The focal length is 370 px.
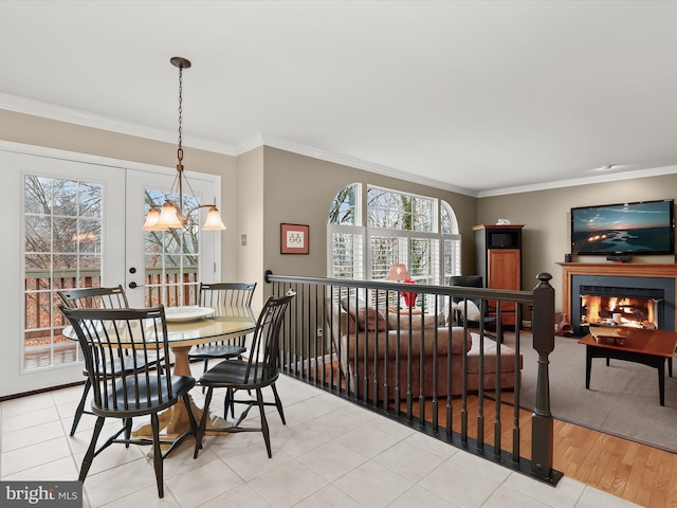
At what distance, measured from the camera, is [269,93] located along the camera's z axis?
3012 millimetres

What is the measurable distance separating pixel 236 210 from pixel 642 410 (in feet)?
14.1

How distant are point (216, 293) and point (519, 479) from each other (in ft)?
10.7

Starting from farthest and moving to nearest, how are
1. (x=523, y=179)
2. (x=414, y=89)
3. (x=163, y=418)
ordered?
(x=523, y=179) > (x=414, y=89) > (x=163, y=418)

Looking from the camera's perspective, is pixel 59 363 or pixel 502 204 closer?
pixel 59 363

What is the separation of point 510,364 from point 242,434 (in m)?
2.32

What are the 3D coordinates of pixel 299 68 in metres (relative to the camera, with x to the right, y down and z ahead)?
(-0.27, -1.30, 2.62)

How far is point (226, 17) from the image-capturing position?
6.77ft

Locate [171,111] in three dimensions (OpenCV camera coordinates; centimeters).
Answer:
(-148, -127, 333)

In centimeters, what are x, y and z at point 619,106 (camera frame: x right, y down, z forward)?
(243, -128, 324)

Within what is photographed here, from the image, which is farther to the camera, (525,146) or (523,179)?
(523,179)

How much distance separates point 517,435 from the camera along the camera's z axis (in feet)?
6.60

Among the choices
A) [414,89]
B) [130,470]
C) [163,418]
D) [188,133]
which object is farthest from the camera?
[188,133]

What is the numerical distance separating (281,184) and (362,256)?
158 centimetres

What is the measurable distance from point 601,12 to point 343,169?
316 centimetres

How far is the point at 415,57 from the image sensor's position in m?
2.47

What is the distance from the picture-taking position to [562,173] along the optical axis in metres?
5.77

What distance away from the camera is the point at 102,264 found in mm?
3488

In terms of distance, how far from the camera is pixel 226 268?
14.2 feet

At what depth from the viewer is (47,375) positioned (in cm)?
322

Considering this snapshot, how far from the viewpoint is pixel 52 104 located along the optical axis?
3158 mm

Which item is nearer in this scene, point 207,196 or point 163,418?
point 163,418

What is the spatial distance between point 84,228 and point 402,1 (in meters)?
3.21
